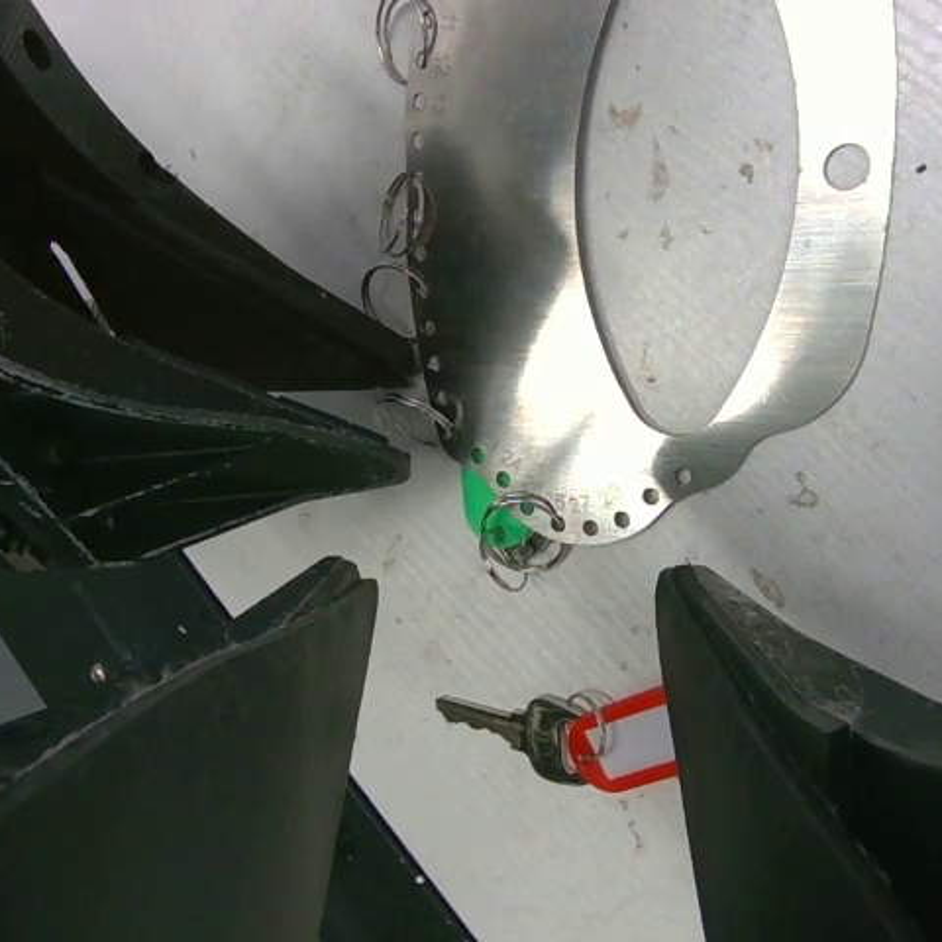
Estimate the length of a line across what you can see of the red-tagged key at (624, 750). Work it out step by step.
Physical size ~ 2.3 cm
Edge pixels: (610, 702), (636, 787)
Apparent size = sqrt((636 - 610)**2 + (787 - 702)**2) = 89 px
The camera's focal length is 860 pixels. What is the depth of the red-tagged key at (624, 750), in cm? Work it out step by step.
Distance from the camera = focal length * physical size / apparent size = 860 * 2.3 / 89 = 22.2 cm
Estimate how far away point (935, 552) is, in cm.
17.6
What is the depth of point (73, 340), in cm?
16.0
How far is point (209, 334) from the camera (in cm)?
21.7
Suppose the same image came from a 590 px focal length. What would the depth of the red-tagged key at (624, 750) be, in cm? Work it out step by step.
Distance from the camera = focal length * physical size / apparent size = 590 * 2.3 / 89 = 15.2 cm
